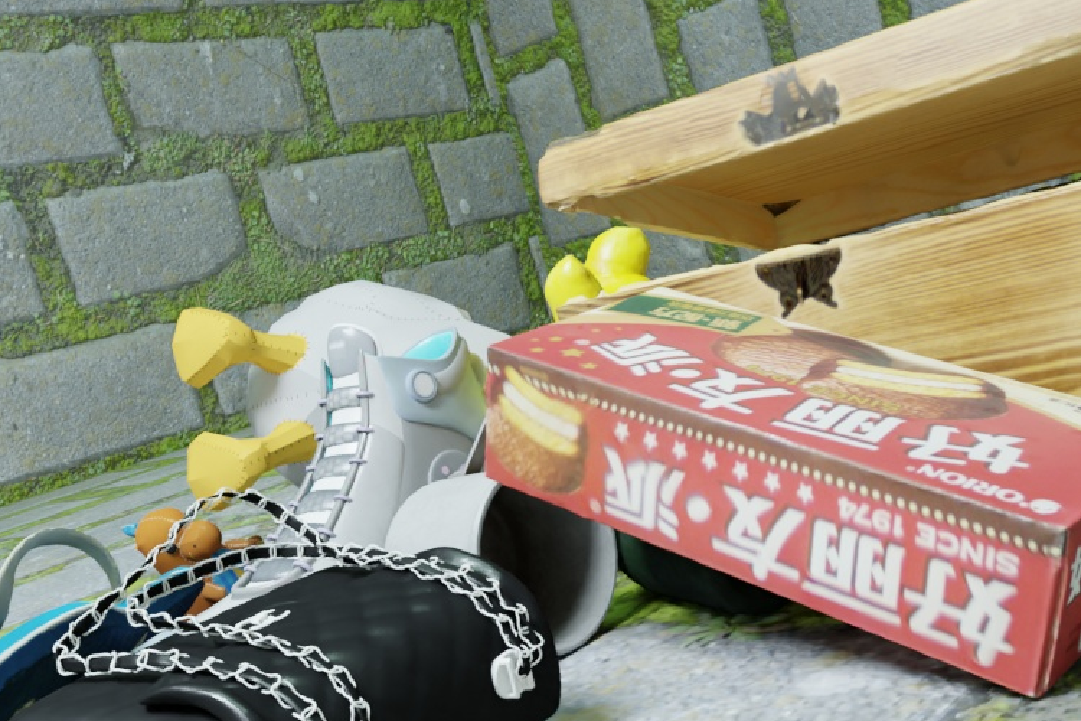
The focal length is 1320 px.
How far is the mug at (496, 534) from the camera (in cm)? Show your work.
Edge pixels: (411, 494), (605, 613)
Actual size ≈ 10.1 cm
Apparent size = √((605 − 411)² + (613 − 494)²) = 228 px
Depth = focal length × actual size ÷ apparent size = 1320 × 10.1 ÷ 228 = 58.5 cm
